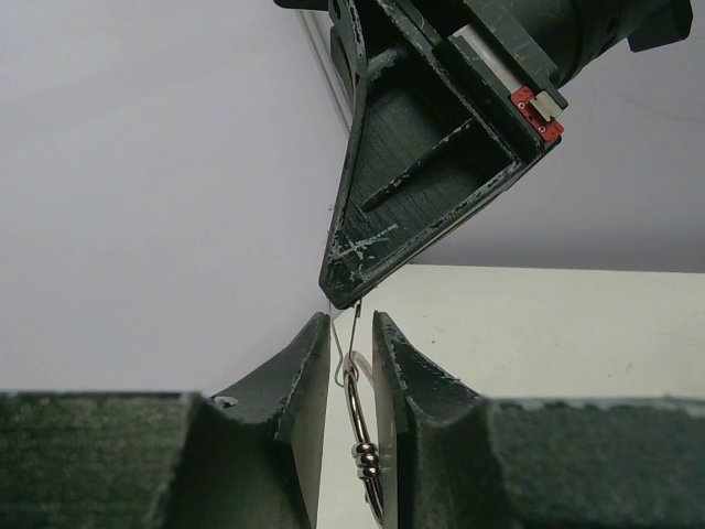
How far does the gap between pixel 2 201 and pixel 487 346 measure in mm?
687

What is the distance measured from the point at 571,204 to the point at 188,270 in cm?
64.6

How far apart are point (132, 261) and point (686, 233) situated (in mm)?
827

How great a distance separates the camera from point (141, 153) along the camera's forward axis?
665 millimetres

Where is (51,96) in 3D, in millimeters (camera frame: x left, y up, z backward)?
(415, 237, -587)

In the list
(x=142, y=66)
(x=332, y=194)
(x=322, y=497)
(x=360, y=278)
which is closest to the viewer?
(x=360, y=278)

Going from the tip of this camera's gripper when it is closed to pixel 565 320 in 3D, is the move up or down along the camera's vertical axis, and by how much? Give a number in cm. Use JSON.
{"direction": "down", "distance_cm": 5.5}

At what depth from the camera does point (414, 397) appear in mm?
78

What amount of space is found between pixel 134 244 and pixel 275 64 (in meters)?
0.430

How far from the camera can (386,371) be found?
0.333 ft

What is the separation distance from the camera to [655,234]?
25.57 inches

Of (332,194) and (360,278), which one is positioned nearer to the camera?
(360,278)

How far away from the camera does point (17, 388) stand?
571 mm

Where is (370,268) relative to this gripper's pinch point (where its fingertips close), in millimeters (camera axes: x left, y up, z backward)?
(-6, 18, -2)

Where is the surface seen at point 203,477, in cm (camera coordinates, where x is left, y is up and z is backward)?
(1.4, -1.9, -3.9)

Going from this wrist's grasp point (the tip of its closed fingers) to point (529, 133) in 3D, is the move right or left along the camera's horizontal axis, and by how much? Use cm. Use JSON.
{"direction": "right", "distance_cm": 5.6}

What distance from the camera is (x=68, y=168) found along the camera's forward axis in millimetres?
603

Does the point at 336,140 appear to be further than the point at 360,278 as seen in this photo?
Yes

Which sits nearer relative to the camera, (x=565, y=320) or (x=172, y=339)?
(x=565, y=320)

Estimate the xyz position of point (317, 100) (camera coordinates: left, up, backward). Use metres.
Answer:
(0.072, 0.346, -0.888)

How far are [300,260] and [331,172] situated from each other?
20.2 cm

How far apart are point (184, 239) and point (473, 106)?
0.651 meters

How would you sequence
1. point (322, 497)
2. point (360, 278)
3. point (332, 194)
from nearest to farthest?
point (360, 278) < point (322, 497) < point (332, 194)

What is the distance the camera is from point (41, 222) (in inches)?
22.96

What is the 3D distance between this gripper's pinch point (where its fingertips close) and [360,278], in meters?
0.015

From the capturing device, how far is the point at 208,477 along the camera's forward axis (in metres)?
0.040

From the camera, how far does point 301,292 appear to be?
34.34 inches
